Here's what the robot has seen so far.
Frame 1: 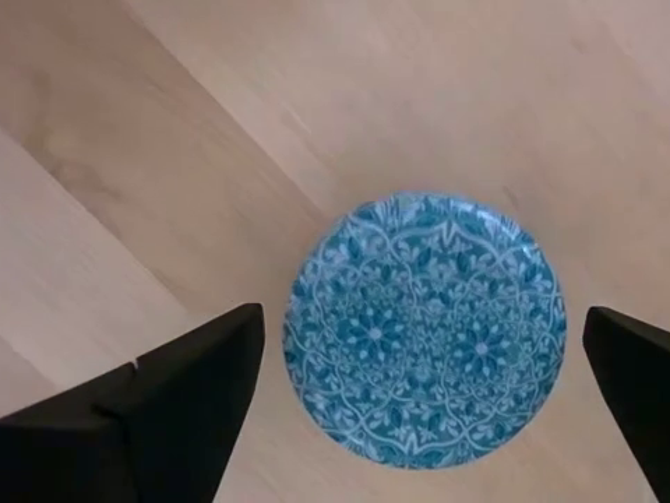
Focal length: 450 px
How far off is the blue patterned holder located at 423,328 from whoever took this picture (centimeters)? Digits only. 9.5
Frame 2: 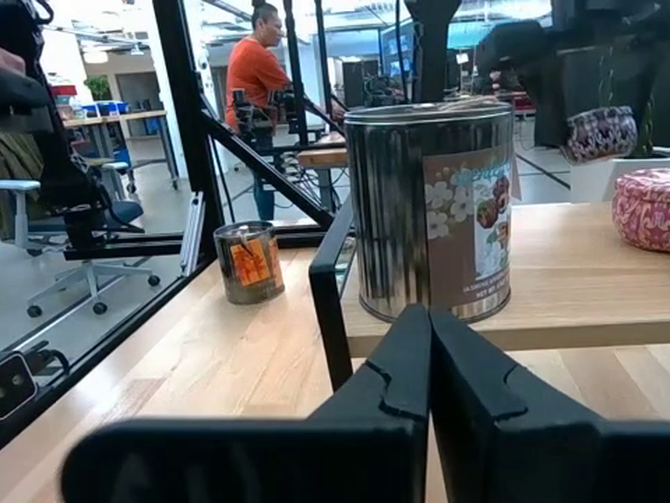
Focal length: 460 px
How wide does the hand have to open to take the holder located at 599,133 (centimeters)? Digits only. 4.1
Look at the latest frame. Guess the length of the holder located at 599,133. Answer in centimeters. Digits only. 5.9
